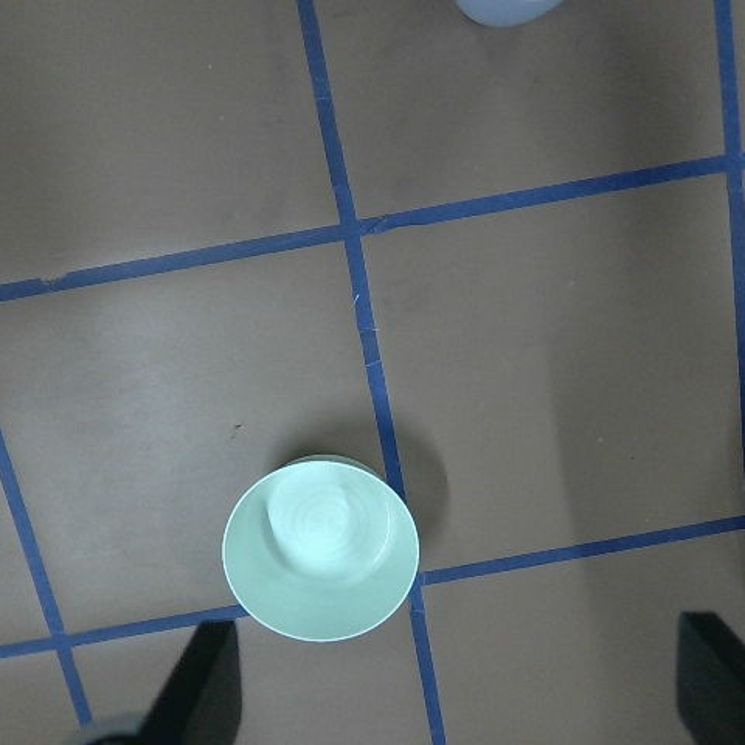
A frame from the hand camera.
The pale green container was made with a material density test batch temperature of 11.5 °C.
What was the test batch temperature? The test batch temperature was 11.5 °C.
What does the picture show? A top-down view of an empty pale green bowl-like container on a grey-brown surface marked with a grid of blue lines, with dark gripper fingers at the lower edges and part of a pale rounded object at the top.
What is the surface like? Grey-brown with blue grid lines
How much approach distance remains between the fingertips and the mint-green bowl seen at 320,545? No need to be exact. 312 mm
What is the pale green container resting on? The blue-lined grey-brown surface
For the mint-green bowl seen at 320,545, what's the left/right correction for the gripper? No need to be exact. 66 mm left
